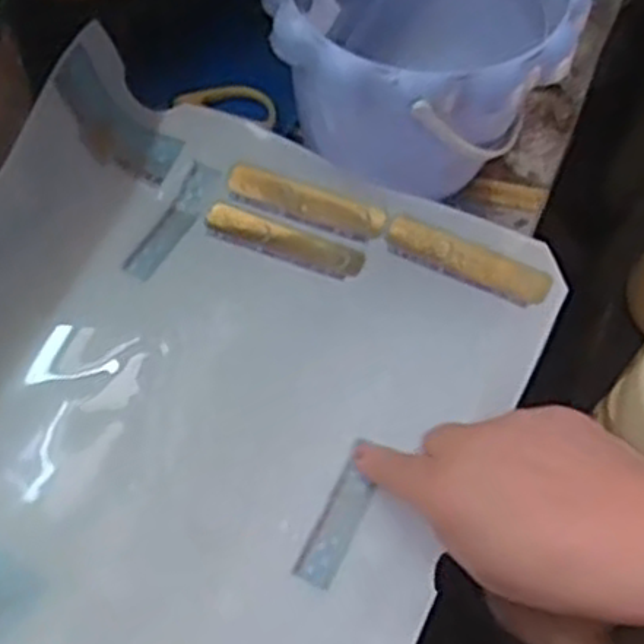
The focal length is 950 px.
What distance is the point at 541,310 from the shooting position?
54.2 cm

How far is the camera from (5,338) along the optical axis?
49.3 centimetres

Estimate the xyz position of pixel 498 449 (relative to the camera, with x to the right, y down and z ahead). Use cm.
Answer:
(7.2, 5.4, 40.0)

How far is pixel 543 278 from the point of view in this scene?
1.792 ft

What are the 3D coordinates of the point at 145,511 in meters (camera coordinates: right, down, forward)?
(-0.085, 0.092, 0.443)

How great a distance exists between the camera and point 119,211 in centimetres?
55.8

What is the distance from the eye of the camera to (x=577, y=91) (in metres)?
0.649

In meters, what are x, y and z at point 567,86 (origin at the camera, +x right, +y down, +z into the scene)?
(0.150, -0.142, 0.647)

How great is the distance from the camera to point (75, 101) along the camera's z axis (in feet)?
1.849

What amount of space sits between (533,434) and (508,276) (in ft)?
0.533

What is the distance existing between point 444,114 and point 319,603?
0.240 metres

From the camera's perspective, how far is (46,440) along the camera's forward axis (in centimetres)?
46.5

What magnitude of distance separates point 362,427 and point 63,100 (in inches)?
9.82

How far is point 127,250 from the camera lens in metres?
0.543

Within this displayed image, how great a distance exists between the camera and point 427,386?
20.19 inches
